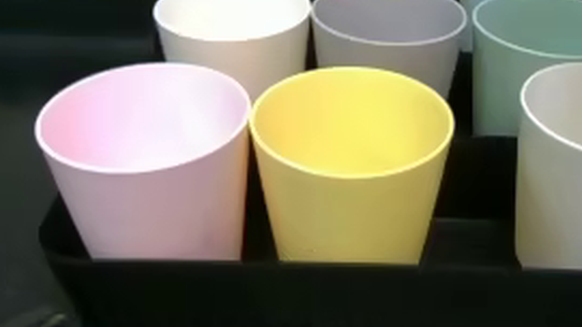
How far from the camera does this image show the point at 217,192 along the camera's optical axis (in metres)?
0.261

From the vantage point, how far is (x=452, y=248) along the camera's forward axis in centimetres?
31.7

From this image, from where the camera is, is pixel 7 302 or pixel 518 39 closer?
pixel 7 302

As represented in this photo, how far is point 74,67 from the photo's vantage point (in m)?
0.478

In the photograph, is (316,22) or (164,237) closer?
(164,237)

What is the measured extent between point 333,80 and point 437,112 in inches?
1.77

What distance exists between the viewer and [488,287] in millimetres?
253

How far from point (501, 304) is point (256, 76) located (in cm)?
15.4

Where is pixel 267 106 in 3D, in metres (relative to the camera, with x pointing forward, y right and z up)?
(0.270, -0.008, 0.022)

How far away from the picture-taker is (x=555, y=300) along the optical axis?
0.834ft

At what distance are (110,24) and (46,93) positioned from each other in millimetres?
83

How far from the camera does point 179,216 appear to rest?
0.255m

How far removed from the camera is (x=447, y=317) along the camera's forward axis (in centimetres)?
26.7

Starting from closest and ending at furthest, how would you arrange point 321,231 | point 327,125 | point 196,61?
point 321,231
point 327,125
point 196,61

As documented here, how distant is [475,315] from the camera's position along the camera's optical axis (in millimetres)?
264

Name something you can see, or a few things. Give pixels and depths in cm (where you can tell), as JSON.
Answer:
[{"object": "black tray", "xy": [366, 291], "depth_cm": 26.1}, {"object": "grey cup", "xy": [385, 35]}, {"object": "pink cup", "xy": [144, 153]}, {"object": "white cup", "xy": [230, 26]}]

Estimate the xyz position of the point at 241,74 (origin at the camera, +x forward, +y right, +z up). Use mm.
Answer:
(330, -22, 42)

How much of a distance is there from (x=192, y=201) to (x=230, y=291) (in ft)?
0.126
